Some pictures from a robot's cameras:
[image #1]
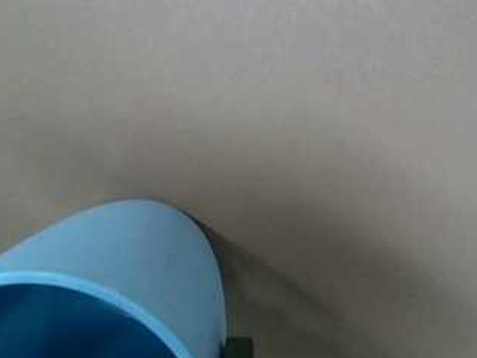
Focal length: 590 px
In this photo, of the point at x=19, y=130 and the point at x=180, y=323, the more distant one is the point at x=19, y=130.
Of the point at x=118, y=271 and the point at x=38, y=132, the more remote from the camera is the point at x=38, y=132.
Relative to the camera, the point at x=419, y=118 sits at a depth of 20.0 centimetres.
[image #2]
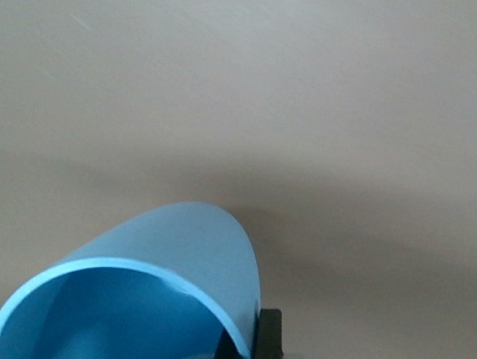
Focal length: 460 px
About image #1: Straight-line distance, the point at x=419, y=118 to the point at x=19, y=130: 14.1 centimetres.
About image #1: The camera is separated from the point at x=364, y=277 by 21.7 centimetres.
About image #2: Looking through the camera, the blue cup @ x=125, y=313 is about 20.4 centimetres away.
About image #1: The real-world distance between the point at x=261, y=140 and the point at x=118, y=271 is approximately 8.2 centimetres.
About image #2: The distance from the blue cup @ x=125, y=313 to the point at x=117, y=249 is 7.3 centimetres.
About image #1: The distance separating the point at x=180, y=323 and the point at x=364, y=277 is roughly 10.1 centimetres.
